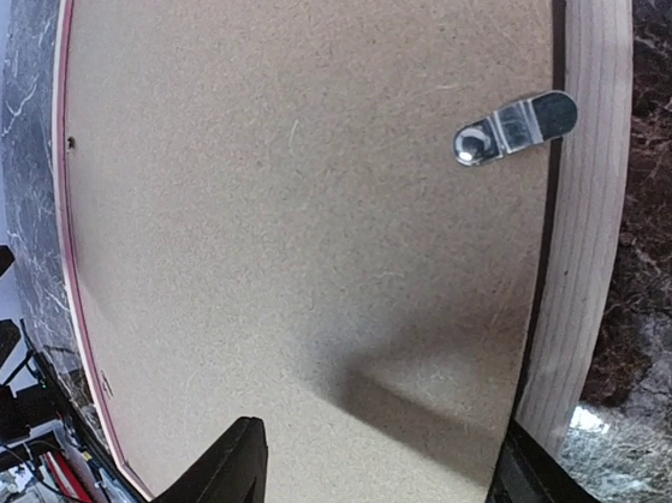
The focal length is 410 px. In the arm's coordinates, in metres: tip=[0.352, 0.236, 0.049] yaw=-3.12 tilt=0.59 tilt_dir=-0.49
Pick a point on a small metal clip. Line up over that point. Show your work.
Small metal clip: pixel (535, 120)
Going straight down, the gripper lands at: (415, 396)
Error right in the image: about 0.029 m
Error up in the image: about 0.076 m
Image right, in the arm's axes = (cos(yaw), sin(yaw)) = (cos(-3.12), sin(-3.12)) = (-1.000, -0.022)
Image up, in the arm's axes = (-sin(yaw), cos(yaw)) = (0.022, -1.000)
Move = error right * image right + error up * image up = 0.029 * (-1.000, -0.022) + 0.076 * (0.022, -1.000) = (-0.027, -0.077) m
New position = tip + move = (0.352, 0.236) + (-0.027, -0.077) = (0.325, 0.159) m
Distance to move = sqrt((-0.027)^2 + (-0.077)^2) = 0.082 m
Already lined up (within 0.02 m)? 0.082 >= 0.02, so no
